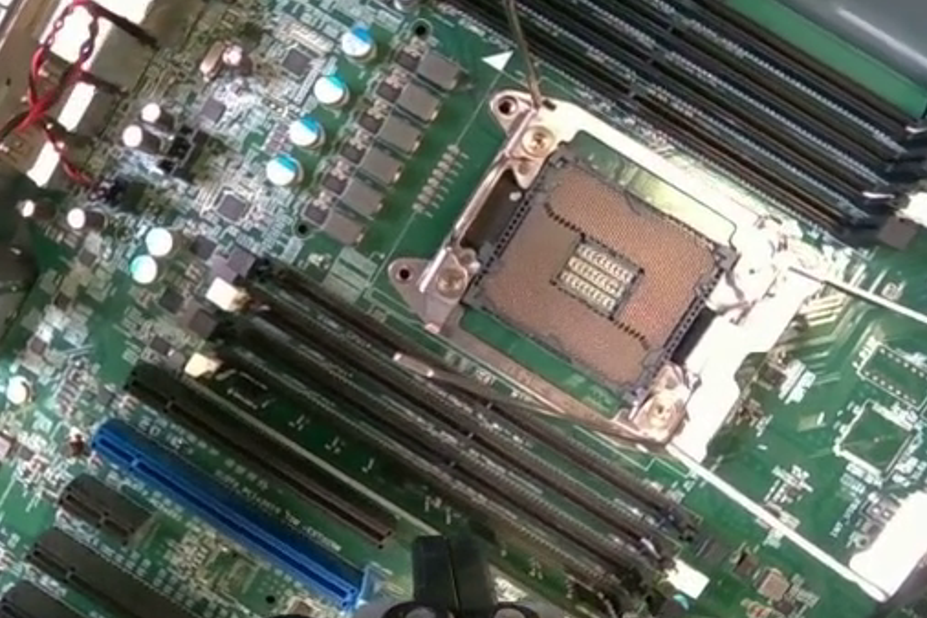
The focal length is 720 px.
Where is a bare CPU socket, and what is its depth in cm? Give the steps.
Location: (590, 264)
Opposite edges: (510, 222), (684, 331)
Size in pixels = √((684 − 510)² + (331 − 222)²) = 205 px
Real size ≈ 5.8 cm
Depth = focal length × real size ÷ size in pixels = 720 × 5.8 ÷ 205 = 20.4 cm
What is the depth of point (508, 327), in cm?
21.0
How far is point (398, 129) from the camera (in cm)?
20.4
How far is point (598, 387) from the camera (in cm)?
21.1
